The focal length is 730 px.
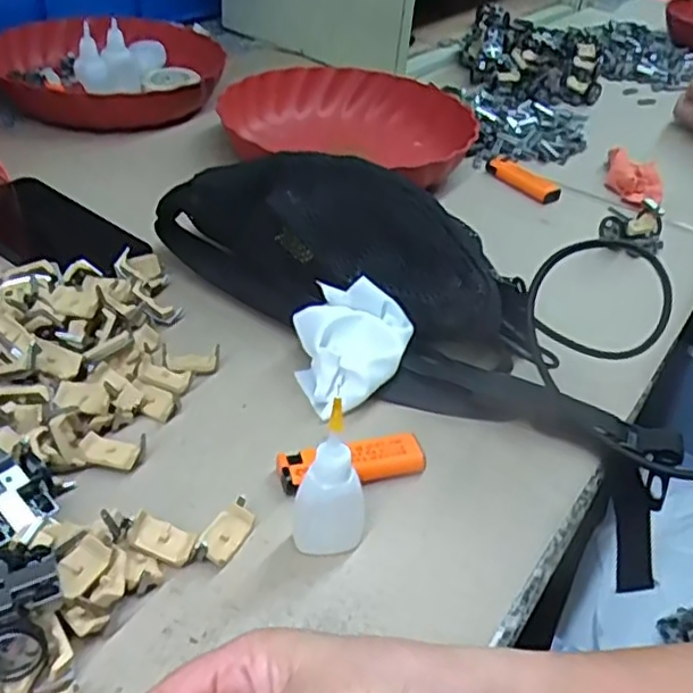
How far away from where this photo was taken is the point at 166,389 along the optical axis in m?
0.444

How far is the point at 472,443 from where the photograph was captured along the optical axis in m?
0.436

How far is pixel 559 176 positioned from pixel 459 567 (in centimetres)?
49.8

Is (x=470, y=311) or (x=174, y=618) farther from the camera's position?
(x=470, y=311)

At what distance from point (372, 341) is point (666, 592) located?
42.4 centimetres

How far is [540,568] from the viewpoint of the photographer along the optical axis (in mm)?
374

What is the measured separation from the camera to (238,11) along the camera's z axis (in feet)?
3.462

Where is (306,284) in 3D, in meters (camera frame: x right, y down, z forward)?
(-0.027, -0.041, 0.489)

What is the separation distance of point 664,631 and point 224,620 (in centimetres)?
46.5

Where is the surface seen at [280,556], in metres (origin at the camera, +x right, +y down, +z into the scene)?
(-0.033, 0.104, 0.363)

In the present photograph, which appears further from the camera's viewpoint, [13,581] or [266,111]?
[266,111]

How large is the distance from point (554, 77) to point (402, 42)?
0.645 ft

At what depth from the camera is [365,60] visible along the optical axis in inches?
38.52

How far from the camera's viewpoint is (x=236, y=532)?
1.211 ft

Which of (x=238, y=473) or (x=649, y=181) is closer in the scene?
(x=238, y=473)

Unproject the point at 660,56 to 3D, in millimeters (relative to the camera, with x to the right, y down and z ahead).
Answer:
(457, -422, 1069)

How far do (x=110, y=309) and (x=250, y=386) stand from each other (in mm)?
102

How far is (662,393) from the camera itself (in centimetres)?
78.4

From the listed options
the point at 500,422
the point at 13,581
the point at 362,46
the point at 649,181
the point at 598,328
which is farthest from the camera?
the point at 362,46

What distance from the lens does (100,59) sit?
73.2 cm

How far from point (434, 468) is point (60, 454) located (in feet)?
0.669

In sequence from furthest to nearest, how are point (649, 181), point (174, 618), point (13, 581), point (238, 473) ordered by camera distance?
point (649, 181), point (238, 473), point (174, 618), point (13, 581)

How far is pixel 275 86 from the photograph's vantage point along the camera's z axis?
2.604ft
